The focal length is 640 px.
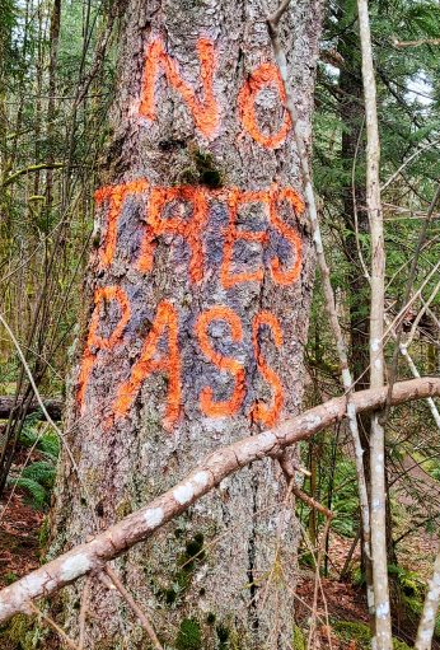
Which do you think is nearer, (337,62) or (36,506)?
(337,62)

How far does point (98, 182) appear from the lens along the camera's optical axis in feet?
7.15

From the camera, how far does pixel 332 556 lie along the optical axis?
724 centimetres

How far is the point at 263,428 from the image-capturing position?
199cm

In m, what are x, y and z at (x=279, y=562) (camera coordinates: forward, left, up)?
(1.18, -0.11, -0.44)

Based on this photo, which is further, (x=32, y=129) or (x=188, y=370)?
(x=32, y=129)

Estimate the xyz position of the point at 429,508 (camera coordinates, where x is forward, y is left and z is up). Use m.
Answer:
(5.07, -1.65, -1.45)

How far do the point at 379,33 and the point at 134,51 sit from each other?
3116 mm

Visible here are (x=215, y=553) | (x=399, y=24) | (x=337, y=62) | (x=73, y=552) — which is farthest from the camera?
(x=399, y=24)

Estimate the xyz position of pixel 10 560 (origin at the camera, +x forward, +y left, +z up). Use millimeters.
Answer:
(3974, 1314, -1479)

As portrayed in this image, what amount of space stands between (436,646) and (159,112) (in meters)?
4.55

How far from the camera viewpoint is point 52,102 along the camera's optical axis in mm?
5982

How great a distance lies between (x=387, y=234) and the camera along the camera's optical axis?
4.29 meters

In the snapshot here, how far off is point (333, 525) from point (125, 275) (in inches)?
262

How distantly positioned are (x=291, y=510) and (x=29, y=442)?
490cm

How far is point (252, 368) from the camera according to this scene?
198cm

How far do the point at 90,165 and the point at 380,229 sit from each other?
8.50ft

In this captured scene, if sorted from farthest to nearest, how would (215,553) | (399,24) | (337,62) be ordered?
1. (399,24)
2. (337,62)
3. (215,553)

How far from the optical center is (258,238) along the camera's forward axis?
6.53ft

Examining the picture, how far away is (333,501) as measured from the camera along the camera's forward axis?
6.81m

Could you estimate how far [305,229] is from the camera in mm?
2133

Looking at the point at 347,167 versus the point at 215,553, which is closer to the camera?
the point at 215,553

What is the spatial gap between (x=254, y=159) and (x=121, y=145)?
0.44 meters
